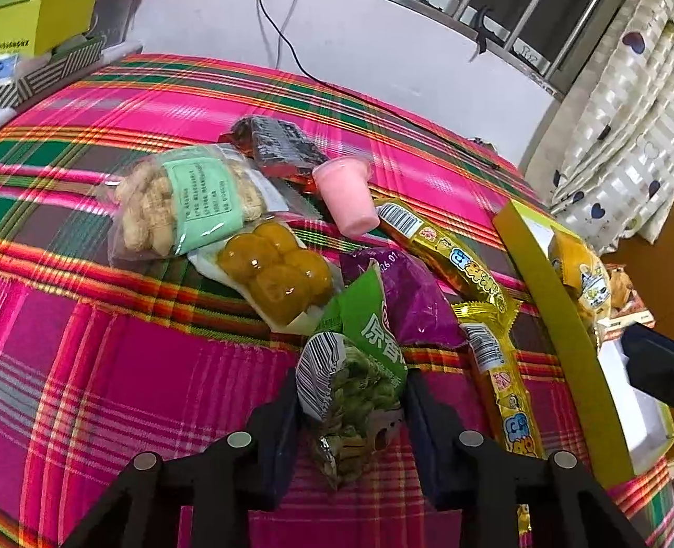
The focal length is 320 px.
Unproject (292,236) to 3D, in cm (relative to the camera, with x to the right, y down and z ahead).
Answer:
(-2.3, -1.9, 16.5)

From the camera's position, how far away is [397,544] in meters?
0.093

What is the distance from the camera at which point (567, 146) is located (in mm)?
599

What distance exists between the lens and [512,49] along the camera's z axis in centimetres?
56.1

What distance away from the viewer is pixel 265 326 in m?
0.143

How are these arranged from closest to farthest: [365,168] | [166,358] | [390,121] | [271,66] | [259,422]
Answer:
[259,422], [166,358], [365,168], [390,121], [271,66]

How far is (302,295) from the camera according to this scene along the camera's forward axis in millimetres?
143

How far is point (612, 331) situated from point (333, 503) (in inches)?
11.93

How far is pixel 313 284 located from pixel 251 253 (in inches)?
1.29

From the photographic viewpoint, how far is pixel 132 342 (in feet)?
0.375

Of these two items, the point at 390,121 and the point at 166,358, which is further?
the point at 390,121

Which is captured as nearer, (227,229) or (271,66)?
(227,229)

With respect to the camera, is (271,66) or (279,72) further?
(271,66)

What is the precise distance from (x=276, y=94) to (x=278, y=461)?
1.343 feet

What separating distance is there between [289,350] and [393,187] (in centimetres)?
19.1

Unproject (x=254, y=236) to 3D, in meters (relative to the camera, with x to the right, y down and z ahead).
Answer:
(-0.040, -0.018, 0.151)

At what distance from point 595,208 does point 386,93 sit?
2.144 feet

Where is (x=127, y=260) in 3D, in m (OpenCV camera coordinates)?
(-0.106, -0.009, 0.138)

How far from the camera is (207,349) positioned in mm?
126

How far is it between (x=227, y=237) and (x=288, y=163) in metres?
0.073

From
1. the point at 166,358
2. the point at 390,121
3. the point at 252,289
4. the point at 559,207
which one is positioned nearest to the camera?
the point at 166,358

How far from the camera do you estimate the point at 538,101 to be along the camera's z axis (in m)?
0.610

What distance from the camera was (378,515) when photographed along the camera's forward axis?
0.101 metres
